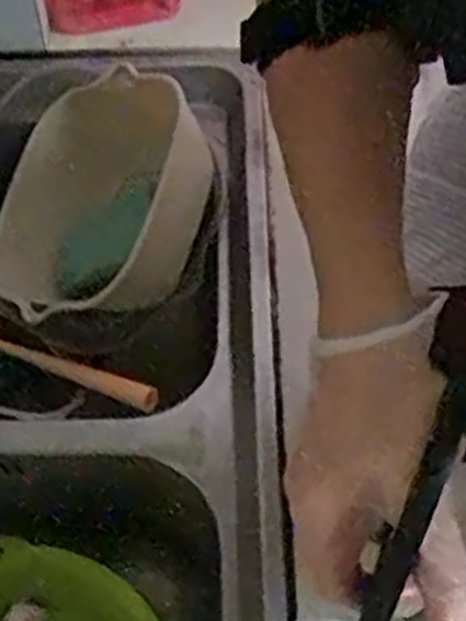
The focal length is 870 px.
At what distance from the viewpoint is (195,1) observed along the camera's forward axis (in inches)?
33.24

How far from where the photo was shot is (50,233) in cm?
75.8

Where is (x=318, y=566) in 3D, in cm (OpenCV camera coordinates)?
(3.7, 11.0, 37.2)

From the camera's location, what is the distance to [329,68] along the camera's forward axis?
41.2cm

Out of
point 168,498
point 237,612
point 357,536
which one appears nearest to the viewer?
point 357,536

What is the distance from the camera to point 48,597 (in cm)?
68.3

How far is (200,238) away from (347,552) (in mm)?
379

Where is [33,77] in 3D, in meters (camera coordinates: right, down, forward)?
(-0.179, -0.209, 0.784)

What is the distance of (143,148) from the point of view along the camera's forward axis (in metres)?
0.772

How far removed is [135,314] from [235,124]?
0.188 m

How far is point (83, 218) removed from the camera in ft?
2.491

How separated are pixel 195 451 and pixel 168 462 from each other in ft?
0.069

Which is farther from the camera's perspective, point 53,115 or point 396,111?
point 53,115

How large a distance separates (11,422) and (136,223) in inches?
8.83

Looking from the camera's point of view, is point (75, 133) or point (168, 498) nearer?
point (168, 498)

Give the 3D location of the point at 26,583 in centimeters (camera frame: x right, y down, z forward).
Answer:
(-16.6, 22.0, 67.8)

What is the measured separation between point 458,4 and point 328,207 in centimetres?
10.6

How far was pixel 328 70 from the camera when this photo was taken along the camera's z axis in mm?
412

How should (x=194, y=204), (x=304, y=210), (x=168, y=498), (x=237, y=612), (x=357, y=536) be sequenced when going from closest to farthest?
(x=357, y=536)
(x=304, y=210)
(x=237, y=612)
(x=168, y=498)
(x=194, y=204)

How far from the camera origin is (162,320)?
0.713 m

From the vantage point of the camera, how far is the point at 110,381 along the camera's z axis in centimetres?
65.9

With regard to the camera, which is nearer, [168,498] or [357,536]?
[357,536]

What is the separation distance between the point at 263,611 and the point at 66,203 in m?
0.399
